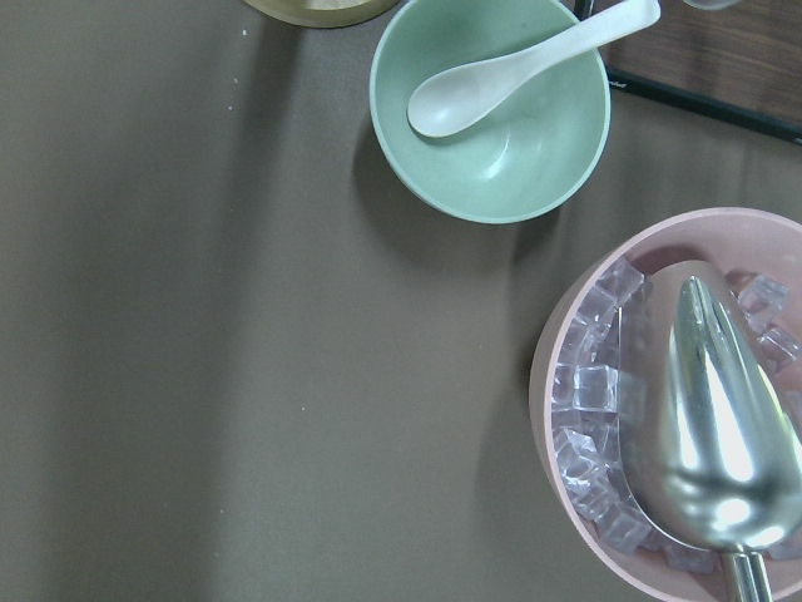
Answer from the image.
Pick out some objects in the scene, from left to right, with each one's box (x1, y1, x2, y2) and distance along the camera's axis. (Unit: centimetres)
- light green bowl: [370, 0, 610, 223], 35.1 cm
- white spoon: [407, 0, 660, 138], 34.3 cm
- pink bowl: [529, 208, 802, 602], 30.8 cm
- clear ice cube: [551, 362, 575, 409], 30.8 cm
- clear ice cube: [551, 408, 581, 434], 30.9 cm
- clear ice cube: [554, 428, 604, 494], 30.3 cm
- clear ice cube: [569, 472, 615, 520], 30.1 cm
- clear ice cube: [573, 364, 618, 413], 31.3 cm
- clear ice cube: [595, 503, 653, 554], 29.9 cm
- clear ice cube: [596, 257, 644, 306], 31.5 cm
- metal ice scoop: [619, 261, 802, 602], 28.1 cm
- clear ice cube: [663, 538, 717, 574], 30.0 cm
- clear ice cube: [734, 273, 788, 332], 32.8 cm
- clear ice cube: [758, 326, 802, 372], 32.8 cm

